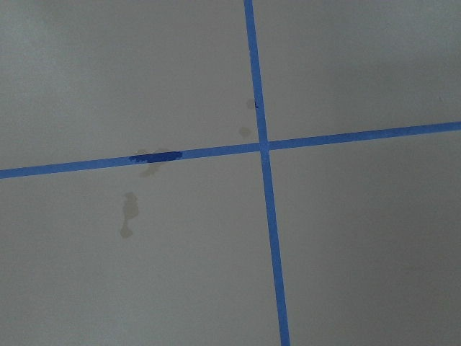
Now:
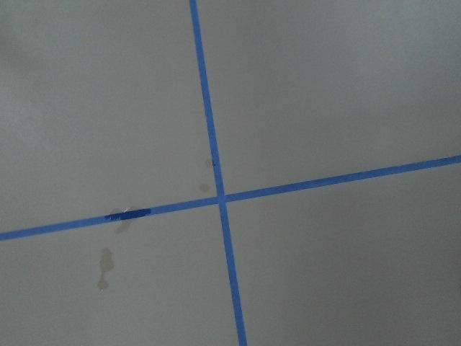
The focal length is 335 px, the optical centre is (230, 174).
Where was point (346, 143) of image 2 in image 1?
[412, 90]
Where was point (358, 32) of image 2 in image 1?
out of view
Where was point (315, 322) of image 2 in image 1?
[360, 287]
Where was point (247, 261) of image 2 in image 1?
[289, 217]
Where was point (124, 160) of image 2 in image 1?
[154, 94]
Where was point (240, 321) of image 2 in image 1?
[278, 281]
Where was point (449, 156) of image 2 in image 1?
out of view
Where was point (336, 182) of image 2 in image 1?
[396, 135]
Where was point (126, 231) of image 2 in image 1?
[153, 175]
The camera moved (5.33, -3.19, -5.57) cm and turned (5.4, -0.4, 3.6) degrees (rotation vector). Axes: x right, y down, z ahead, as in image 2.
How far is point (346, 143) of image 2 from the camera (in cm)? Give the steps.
Same point in image 1: (412, 90)
Lens distortion: small
Corrected for the turn = (412, 90) rotated by (-5.4, 0.4, -3.6) degrees = (407, 112)
Parallax in x = 407 - 346 = 61 px
Pixels from centre = 407 - 230 = 177 px
Depth = (focal length * move right - pixels from centre * move ahead) / parallax = (335 * 5.33 - 177 * (-5.57)) / 61 = (1785.55 - (-985.89)) / 61 = 2771.44 / 61 = 45.4 cm
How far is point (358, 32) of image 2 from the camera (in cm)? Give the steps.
Same point in image 1: out of view, so can't triangulate
Depth by eye ~ 48.0 cm
